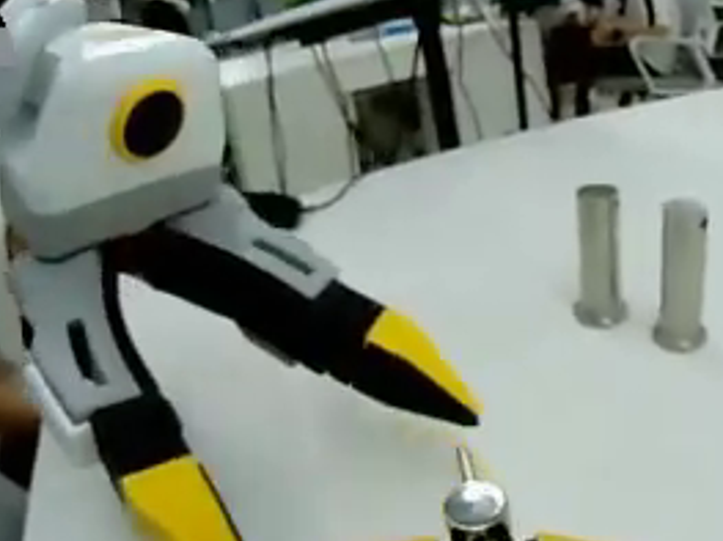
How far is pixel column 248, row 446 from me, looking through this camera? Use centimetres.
about 23.9 cm

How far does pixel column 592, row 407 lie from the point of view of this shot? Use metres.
about 0.210 m

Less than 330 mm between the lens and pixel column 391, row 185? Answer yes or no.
no

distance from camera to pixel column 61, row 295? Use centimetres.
about 16.3 cm

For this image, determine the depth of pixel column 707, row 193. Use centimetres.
about 36.1 cm

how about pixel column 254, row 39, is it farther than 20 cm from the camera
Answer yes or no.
yes

